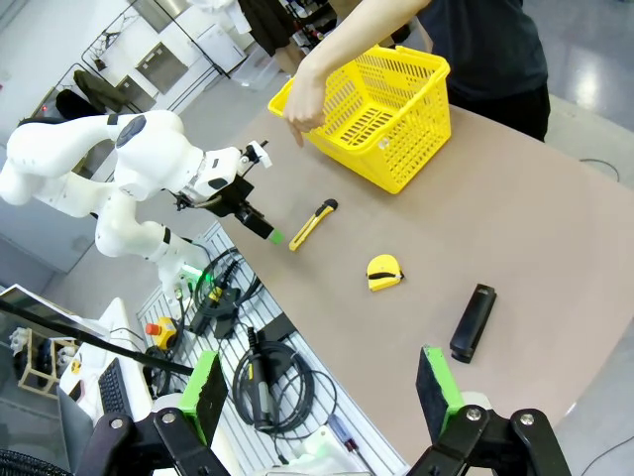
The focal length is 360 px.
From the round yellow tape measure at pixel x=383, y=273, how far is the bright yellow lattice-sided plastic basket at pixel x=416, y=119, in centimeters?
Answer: 27.9 cm
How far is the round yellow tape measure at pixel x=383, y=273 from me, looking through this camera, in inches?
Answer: 24.6 in
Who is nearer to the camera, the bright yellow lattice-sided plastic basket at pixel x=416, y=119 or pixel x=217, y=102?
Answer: the bright yellow lattice-sided plastic basket at pixel x=416, y=119
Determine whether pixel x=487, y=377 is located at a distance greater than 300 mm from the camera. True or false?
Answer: true
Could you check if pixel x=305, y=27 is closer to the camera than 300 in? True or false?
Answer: true
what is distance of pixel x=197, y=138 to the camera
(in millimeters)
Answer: 3466 mm
